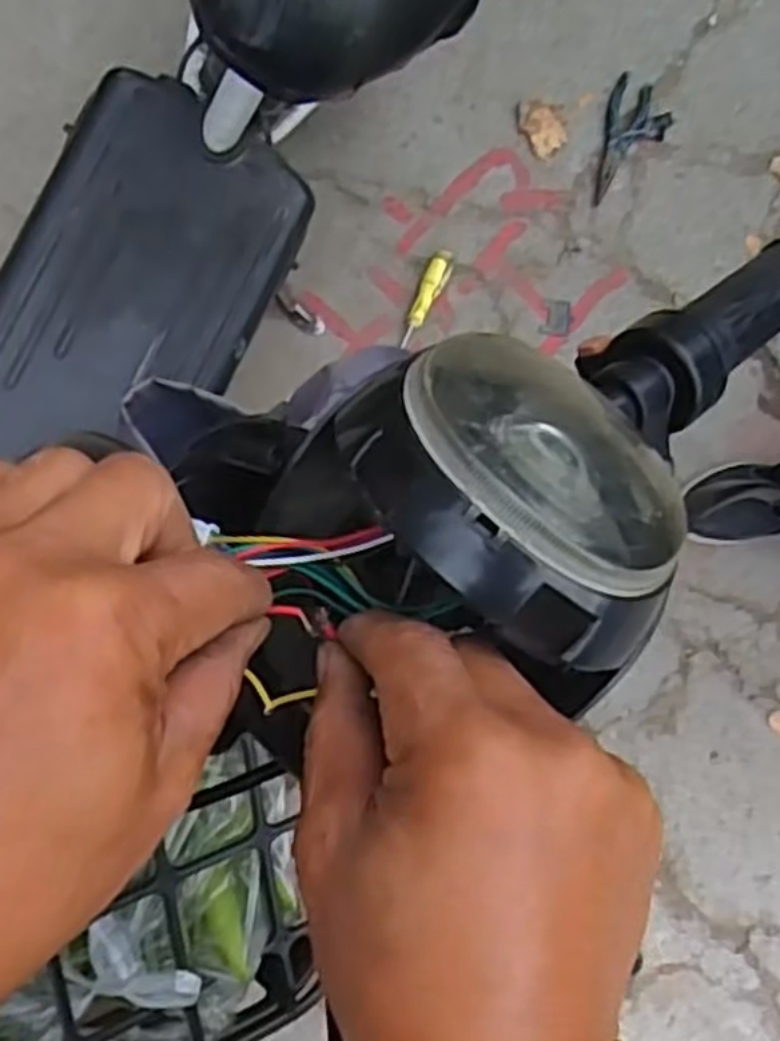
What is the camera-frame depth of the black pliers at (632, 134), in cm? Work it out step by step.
Edges: (654, 88), (590, 200)
Actual size across the line of sight ≈ 18.1 cm
Size in pixels = √((654 - 590)² + (200 - 88)²) = 129 px
Focal length ≈ 930 px
Distance = focal length × actual size / size in pixels = 930 × 18.1 / 129 = 130.5 cm
